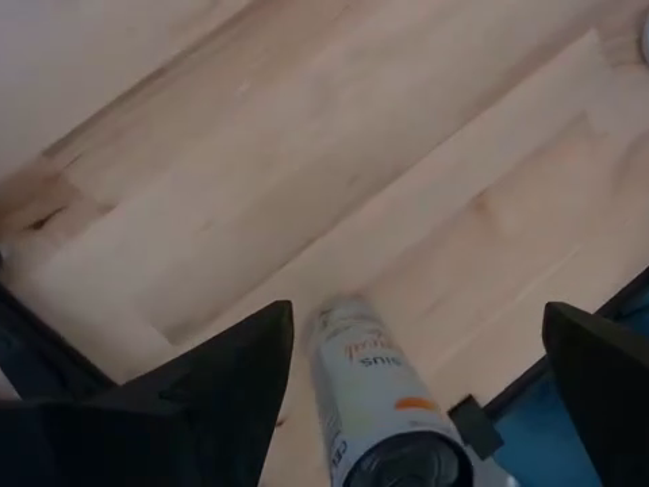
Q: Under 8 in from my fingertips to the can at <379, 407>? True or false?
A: True
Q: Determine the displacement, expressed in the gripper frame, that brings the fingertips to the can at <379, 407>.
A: Left: 0.5 in, down: 2.7 in, forward: 2.0 in
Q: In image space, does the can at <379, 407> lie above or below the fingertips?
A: Below
